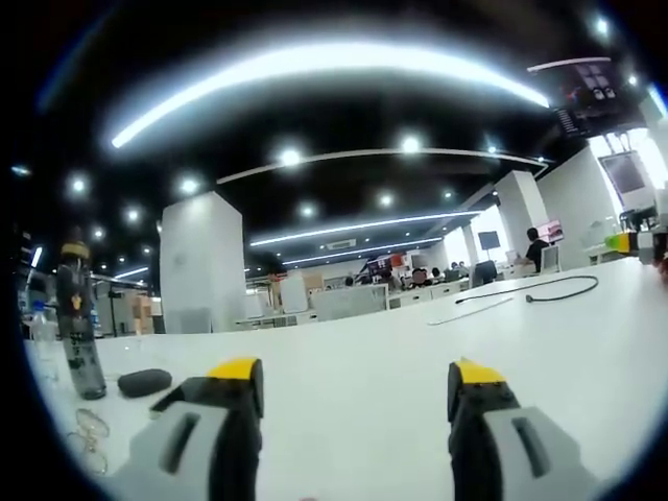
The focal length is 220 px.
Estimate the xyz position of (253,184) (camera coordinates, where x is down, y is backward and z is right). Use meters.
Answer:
(-1.267, -3.414, -1.699)

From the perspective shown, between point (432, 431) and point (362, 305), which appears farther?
point (362, 305)

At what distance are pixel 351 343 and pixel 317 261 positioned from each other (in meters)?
5.60

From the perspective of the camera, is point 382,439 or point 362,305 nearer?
point 382,439

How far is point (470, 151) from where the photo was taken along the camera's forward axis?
9.505 feet

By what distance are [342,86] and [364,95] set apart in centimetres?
30.6

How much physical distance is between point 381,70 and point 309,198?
2.98 metres

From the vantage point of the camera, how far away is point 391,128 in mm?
2695

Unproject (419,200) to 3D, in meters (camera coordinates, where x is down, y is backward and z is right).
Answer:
(-1.392, -5.161, 1.691)

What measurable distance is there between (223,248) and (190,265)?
22.47 inches

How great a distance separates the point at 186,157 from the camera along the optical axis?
2.22 metres

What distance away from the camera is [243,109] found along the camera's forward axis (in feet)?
6.14

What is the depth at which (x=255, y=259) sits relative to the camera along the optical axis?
226.72 inches

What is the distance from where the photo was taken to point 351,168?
11.747 ft

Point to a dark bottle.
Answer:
(78, 317)

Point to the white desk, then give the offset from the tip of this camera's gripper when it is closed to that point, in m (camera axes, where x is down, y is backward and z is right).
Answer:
[365,418], offset (0.103, -0.045, 0.017)

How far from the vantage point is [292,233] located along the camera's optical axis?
5567mm

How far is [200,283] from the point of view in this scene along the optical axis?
2.29 meters

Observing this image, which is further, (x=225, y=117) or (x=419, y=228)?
(x=419, y=228)
